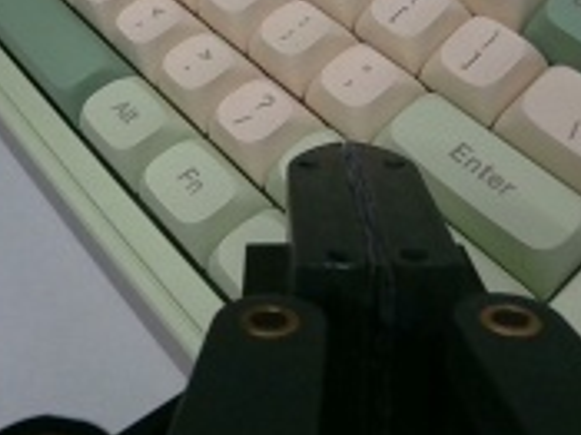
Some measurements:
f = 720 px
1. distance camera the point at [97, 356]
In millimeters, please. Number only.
155
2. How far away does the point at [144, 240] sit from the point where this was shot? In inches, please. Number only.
5.5
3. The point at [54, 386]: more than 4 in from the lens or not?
Yes
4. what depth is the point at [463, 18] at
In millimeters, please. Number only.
141
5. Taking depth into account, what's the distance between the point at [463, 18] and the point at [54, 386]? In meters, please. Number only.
0.113
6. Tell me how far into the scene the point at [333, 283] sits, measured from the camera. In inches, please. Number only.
3.0
